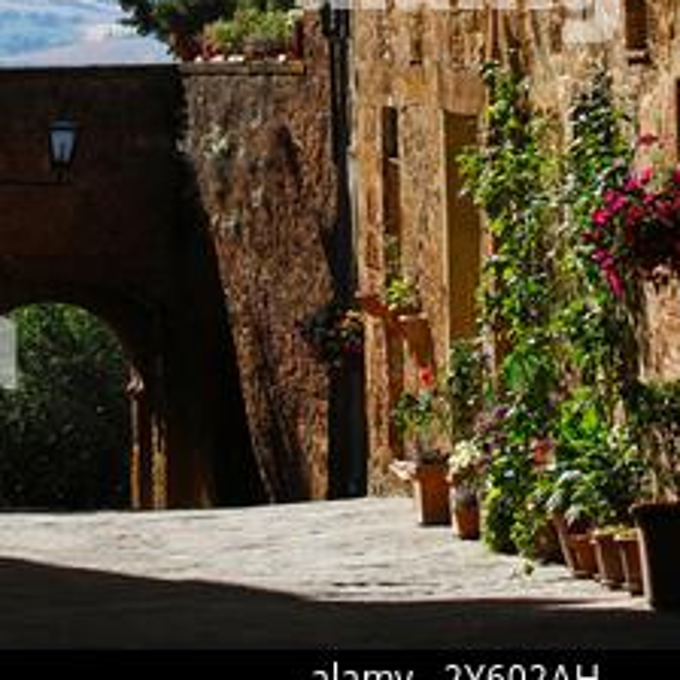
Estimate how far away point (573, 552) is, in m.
13.574
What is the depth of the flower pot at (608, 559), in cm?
1282.0
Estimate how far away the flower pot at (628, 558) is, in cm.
1259.4
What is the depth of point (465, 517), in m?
16.938
